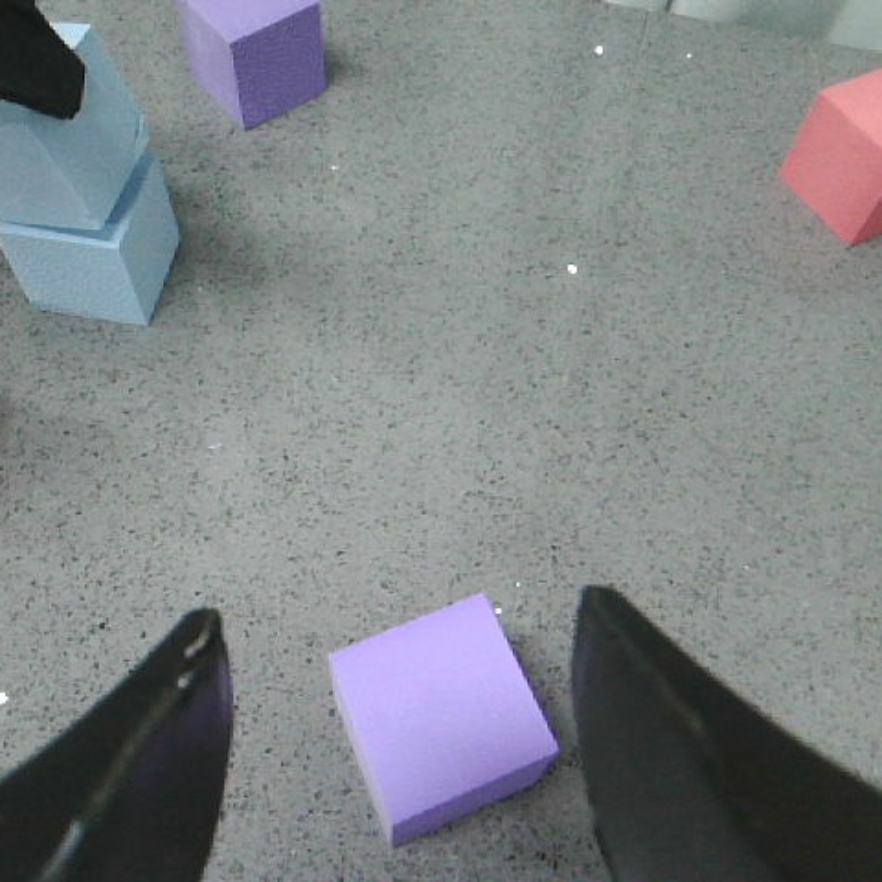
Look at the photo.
(1) From the wrist camera, does the purple cube near 441,715 show up left or right of the gripper?
Solution: Right.
(2) How far up or down in the gripper frame must the TCP shift to be aligned with the purple cube near 441,715?
Solution: Down by 0.130 meters.
(3) Would the gripper still be short of the purple cube near 441,715 after advancing 0.1 meters in the direction it points? Return a boolean.
Solution: True
